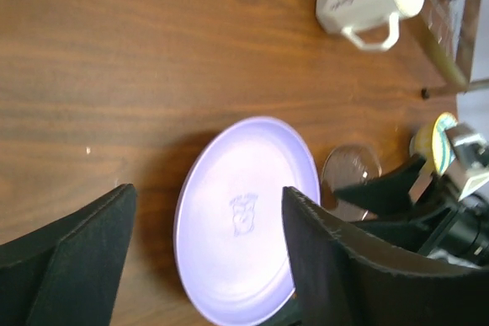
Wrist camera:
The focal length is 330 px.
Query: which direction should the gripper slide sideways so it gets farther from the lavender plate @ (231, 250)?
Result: left
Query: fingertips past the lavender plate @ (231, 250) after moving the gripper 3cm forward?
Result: No.
